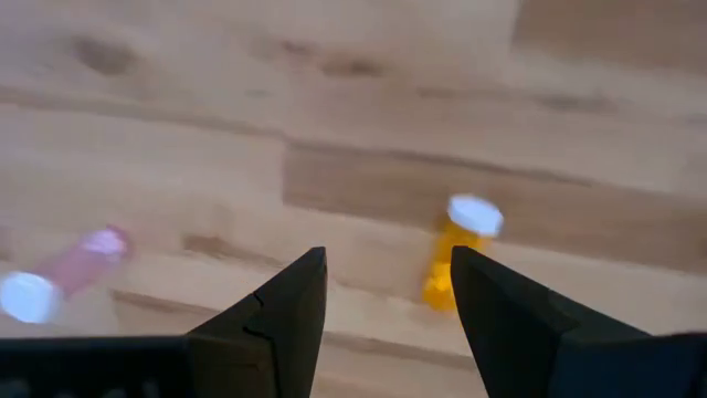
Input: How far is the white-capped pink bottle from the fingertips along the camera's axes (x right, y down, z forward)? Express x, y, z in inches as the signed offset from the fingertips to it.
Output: (-6.7, 1.1, 2.6)
